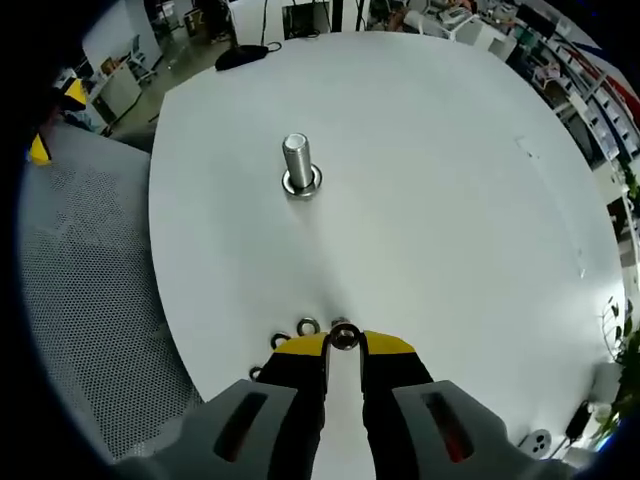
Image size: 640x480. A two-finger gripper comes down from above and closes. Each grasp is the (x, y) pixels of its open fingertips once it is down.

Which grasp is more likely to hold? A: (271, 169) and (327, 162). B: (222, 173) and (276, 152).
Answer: A

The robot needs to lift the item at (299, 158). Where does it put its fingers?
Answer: [[274, 170], [323, 160]]

